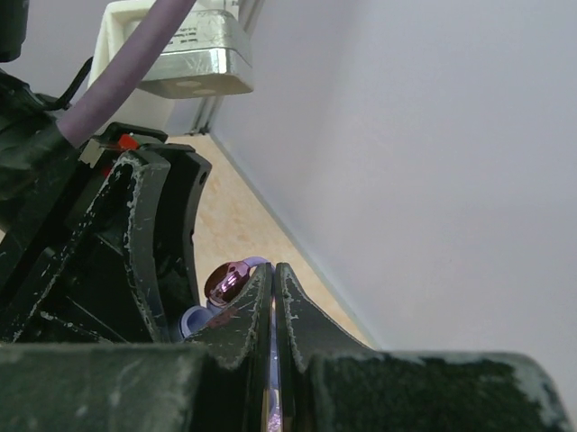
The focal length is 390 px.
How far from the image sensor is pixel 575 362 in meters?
0.480

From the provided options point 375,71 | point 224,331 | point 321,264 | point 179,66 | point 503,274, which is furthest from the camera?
point 321,264

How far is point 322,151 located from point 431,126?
0.630 ft

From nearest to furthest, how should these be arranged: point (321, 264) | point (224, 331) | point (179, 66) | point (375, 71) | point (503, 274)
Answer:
point (224, 331), point (179, 66), point (503, 274), point (375, 71), point (321, 264)

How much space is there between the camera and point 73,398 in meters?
0.031

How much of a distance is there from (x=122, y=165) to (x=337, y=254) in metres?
0.577

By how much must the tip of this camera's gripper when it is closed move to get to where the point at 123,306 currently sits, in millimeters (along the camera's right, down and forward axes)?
(-64, 17, 14)

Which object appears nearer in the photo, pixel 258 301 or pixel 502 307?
pixel 258 301

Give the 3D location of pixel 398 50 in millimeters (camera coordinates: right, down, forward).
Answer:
(157, -236, 556)

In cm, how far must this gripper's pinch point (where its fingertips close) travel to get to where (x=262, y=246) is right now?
53.1

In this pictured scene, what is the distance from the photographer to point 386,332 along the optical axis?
2.143 feet

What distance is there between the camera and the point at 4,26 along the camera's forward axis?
15.3 cm

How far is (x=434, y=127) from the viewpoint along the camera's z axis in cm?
54.2

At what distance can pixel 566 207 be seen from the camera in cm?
45.8

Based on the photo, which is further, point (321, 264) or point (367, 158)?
point (321, 264)

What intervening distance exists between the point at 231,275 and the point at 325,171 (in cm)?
55.4

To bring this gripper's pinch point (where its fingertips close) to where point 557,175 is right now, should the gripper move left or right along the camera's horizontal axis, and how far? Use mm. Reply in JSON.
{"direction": "right", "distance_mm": 322}

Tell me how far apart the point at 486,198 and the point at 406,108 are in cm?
16.8

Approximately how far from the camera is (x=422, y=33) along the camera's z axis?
531 mm

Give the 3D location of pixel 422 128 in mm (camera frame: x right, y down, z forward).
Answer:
(190, -124, 553)

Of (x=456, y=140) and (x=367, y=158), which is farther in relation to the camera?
(x=367, y=158)

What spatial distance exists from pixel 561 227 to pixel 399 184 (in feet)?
0.695

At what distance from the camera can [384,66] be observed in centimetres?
57.3

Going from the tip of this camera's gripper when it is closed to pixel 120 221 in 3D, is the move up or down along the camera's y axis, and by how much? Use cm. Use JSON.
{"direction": "up", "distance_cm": 1.9}

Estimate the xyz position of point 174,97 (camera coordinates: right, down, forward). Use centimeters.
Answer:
(-4.7, -4.9, 16.1)

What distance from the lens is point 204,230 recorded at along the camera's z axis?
25.15 inches

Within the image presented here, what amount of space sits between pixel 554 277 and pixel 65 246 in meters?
0.534
